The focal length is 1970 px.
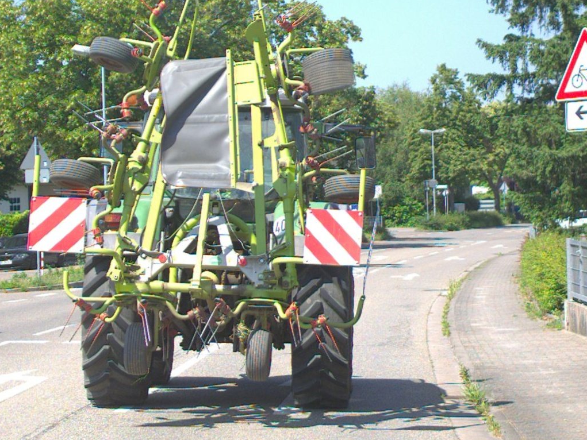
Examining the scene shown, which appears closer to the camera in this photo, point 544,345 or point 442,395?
point 442,395

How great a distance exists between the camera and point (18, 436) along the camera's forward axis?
14906 mm

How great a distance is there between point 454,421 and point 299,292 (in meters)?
2.21

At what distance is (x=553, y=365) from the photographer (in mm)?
22065

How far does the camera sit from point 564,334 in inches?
1081

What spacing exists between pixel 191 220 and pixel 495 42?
3725 centimetres

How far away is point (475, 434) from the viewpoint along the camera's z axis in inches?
599

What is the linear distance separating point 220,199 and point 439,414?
10.0ft

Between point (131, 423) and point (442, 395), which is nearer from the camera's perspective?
point (131, 423)

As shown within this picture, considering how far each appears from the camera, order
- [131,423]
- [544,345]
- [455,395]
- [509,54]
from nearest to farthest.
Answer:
[131,423] < [455,395] < [544,345] < [509,54]

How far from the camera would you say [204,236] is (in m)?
15.4

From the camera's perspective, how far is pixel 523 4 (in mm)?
53179

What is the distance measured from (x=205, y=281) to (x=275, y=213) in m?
0.90

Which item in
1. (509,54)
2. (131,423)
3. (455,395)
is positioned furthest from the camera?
(509,54)

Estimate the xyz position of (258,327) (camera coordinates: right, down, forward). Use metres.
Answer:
(-0.27, 0.81, 14.91)

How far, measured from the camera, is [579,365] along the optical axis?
21.5 meters

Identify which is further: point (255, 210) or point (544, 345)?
point (544, 345)

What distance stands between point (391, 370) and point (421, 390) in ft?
7.85

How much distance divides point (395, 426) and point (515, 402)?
2.16m

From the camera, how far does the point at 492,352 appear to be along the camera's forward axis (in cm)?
2461

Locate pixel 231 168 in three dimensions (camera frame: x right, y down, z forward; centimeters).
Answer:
(-45, -37, 1439)

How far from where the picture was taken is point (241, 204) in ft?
55.3

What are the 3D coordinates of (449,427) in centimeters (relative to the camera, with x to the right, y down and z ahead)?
(124, 165, 1573)
